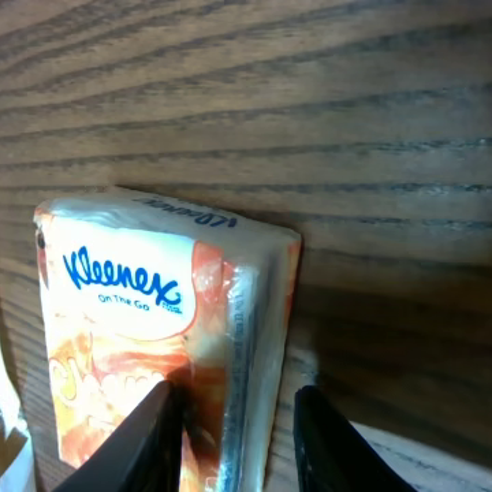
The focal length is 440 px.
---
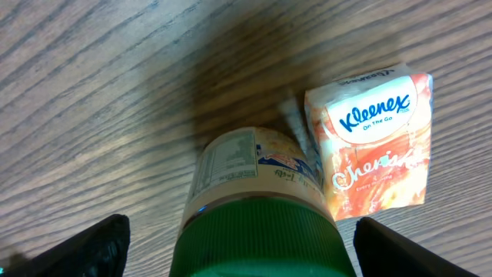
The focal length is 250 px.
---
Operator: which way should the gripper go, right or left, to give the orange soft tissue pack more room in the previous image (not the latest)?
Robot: right
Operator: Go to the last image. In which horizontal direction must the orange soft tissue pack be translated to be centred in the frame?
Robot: left
